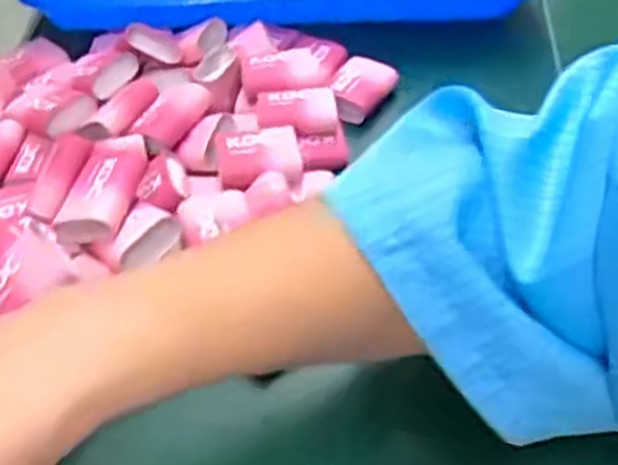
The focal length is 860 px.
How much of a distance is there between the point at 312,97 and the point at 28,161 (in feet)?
0.51

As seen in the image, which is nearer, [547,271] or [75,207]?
[547,271]

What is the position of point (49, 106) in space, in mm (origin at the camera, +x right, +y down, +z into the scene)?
(-142, -69, 468)

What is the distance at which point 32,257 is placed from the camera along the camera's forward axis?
36.6 cm

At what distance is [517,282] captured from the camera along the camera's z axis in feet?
0.96

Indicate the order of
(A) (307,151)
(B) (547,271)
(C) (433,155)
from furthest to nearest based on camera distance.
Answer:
(A) (307,151) > (C) (433,155) > (B) (547,271)

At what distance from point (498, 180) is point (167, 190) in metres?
0.17

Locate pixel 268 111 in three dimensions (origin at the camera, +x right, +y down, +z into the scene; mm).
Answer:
(-22, -65, 465)

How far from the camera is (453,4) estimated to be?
539mm

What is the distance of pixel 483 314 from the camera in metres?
0.29

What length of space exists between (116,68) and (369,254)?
26.2cm

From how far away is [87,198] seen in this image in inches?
15.08

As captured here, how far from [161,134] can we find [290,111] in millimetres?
70

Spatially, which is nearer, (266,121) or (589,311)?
(589,311)

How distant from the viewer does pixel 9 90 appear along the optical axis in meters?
0.48

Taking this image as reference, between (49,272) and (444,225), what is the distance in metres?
0.17

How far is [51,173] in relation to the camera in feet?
1.32

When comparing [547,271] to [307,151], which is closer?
[547,271]

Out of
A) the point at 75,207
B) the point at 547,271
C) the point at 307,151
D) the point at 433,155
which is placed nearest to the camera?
the point at 547,271

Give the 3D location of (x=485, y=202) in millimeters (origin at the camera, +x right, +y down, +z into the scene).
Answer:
(62, -11, 302)

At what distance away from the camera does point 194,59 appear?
51.3cm

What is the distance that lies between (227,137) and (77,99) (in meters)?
0.09

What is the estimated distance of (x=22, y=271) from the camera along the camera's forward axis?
36.5cm
